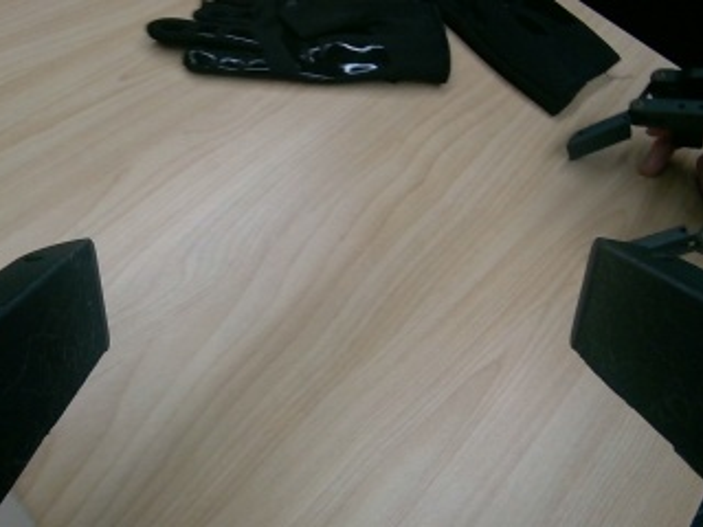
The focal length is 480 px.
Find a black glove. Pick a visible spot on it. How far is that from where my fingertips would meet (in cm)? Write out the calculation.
Where the fingertips would meet: pixel (350, 272), depth ≈ 11.2 cm
Black glove: pixel (308, 40), depth ≈ 34.0 cm
Forward = object depth - fingertip depth = 34.0 - 11.2 = 22.8 cm
Right of the fingertips ≈ -0.9 cm
Down from the fingertips ≈ -16.2 cm
Distance = sqrt(forward^2 + right^2 + down^2) = sqrt(22.8^2 + (-0.9)^2 + (-16.2)^2) = 28.0 cm
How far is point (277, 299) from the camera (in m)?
0.266
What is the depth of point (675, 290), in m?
0.065
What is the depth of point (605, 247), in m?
0.078
